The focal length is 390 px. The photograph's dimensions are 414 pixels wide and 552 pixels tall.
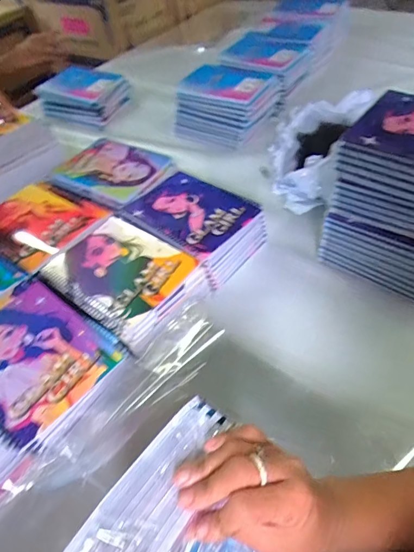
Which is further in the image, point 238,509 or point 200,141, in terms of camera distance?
point 200,141

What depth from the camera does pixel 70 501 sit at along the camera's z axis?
1.508 ft

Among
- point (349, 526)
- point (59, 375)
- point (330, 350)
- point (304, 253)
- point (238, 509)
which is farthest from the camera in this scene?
point (304, 253)

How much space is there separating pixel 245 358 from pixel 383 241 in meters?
0.252

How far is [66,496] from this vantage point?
46.2 centimetres

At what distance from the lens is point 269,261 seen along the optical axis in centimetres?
68.4

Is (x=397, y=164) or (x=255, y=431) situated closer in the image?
(x=255, y=431)

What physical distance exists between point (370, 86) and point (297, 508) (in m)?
1.320

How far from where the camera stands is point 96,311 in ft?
1.761

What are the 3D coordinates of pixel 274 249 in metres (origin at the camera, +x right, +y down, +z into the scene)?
(0.120, -0.047, 0.702)

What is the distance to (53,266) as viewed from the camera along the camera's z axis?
1.980ft

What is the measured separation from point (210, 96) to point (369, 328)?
2.071ft

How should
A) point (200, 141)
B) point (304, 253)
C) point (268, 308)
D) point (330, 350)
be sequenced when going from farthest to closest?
point (200, 141) > point (304, 253) > point (268, 308) > point (330, 350)

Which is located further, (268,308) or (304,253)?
(304,253)

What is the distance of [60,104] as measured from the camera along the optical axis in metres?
1.085

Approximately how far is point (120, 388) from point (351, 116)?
66.8cm

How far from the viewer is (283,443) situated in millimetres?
474

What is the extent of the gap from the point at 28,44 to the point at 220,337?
124.7 cm

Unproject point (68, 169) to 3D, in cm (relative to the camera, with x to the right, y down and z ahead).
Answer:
(-27.6, -21.2, 78.0)

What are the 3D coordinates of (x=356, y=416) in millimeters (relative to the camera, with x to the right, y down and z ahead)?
(186, 175, 489)

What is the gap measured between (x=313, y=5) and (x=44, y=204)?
1070 millimetres

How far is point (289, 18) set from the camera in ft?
3.972

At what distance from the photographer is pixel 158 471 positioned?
282 millimetres
